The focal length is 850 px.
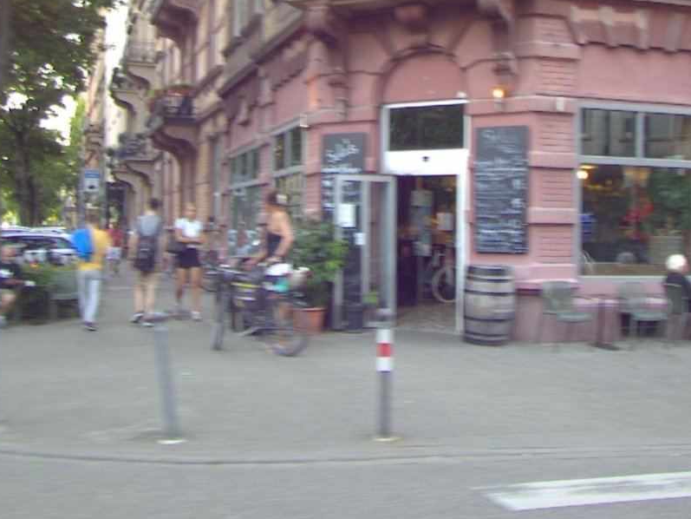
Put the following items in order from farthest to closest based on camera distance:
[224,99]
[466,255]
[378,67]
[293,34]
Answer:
[224,99]
[293,34]
[378,67]
[466,255]

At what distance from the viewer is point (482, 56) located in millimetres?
11408

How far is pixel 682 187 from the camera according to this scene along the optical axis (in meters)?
12.2

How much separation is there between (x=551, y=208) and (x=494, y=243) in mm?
854

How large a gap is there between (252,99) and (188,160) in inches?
321

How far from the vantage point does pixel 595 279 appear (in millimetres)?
11604

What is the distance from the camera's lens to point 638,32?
38.1 feet

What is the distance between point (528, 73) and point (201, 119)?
12.6 meters

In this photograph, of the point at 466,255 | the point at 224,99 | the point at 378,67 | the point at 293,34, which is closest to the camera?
the point at 466,255

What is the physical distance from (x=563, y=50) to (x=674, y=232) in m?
3.01

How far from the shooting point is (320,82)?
40.7ft

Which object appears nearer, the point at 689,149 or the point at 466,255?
the point at 466,255

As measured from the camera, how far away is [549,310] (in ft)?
36.8

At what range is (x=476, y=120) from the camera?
11.4 metres

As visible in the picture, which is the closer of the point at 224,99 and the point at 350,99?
the point at 350,99

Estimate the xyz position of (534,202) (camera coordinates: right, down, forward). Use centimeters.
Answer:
(244, -72, 1121)

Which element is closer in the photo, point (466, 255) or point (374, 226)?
point (466, 255)

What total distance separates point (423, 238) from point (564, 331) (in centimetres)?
491

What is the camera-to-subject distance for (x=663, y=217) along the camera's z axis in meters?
12.2

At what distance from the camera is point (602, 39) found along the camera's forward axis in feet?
37.9

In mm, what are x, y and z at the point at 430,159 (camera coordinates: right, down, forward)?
(1185, -1357, 12031)

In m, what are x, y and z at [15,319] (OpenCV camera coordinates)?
(-5.15, 0.90, 13.08)

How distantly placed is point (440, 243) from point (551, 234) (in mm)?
3942
